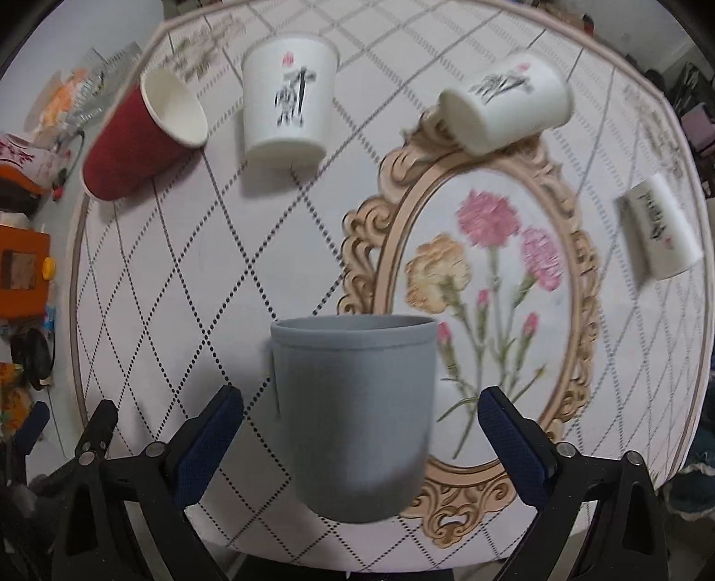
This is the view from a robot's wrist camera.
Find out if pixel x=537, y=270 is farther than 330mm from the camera no
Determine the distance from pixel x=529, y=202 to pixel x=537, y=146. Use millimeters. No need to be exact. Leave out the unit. 59
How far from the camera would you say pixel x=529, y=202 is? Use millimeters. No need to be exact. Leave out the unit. 182
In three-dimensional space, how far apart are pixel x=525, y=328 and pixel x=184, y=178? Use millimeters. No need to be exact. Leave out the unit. 295
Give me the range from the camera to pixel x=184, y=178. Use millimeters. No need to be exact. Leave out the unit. 197
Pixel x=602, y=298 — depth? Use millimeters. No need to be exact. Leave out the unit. 175
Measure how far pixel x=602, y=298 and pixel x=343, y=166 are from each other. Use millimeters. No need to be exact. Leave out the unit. 237
